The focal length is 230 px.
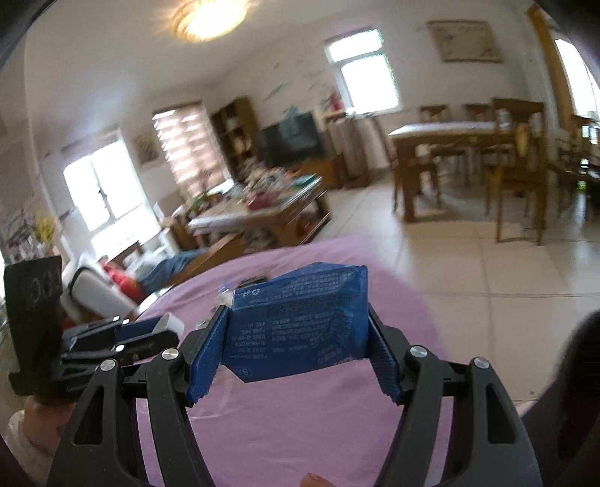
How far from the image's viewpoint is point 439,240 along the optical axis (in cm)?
140.8

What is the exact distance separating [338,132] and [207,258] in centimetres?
262.6

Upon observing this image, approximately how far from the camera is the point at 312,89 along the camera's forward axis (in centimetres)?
285.1

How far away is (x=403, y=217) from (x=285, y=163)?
2371 millimetres

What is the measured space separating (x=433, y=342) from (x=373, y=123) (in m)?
2.001

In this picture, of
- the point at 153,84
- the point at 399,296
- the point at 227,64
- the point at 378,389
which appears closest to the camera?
the point at 378,389

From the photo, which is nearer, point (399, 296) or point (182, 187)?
point (399, 296)

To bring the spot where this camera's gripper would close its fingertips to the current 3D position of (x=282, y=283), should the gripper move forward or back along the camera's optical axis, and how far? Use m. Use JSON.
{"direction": "back", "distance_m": 0.021}

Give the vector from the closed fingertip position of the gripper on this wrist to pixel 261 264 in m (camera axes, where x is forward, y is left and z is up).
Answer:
(0.325, 0.068, 0.009)

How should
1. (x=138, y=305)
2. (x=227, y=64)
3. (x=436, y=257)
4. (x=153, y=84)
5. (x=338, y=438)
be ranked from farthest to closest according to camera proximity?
1. (x=227, y=64)
2. (x=153, y=84)
3. (x=436, y=257)
4. (x=138, y=305)
5. (x=338, y=438)

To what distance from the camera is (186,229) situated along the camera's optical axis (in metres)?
2.713

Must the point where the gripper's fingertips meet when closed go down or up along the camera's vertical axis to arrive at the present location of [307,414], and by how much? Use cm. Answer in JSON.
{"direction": "down", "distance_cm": 11.3}

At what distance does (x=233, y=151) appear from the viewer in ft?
12.915

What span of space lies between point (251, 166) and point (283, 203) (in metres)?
2.434

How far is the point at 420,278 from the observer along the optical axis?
3.911ft

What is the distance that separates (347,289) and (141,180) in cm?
375.1

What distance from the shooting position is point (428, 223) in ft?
5.371

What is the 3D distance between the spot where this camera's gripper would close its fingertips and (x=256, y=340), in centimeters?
4.0

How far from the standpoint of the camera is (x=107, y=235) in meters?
2.397

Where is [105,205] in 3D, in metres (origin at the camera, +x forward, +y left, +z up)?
(2.343, 2.632, 0.630)

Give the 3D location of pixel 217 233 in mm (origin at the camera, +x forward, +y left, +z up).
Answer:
(2434, 856, 183)

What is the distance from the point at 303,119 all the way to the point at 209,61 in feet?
6.129

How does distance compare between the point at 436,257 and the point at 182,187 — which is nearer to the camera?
the point at 436,257

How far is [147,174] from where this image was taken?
288.4 centimetres

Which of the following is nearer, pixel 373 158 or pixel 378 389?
pixel 378 389

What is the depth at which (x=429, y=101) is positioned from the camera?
6.934 ft

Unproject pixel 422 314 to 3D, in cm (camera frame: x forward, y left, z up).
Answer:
(22.2, -14.1, -7.1)
